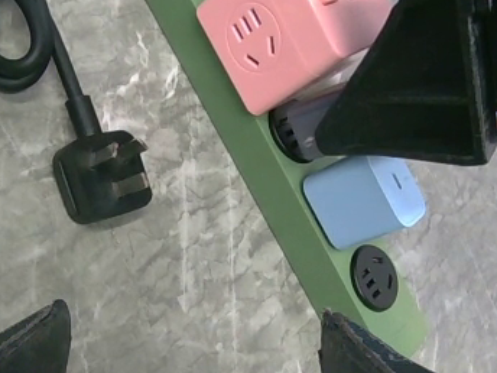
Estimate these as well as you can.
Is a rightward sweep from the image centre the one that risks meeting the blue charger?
Yes
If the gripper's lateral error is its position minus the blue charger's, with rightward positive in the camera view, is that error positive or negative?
Negative
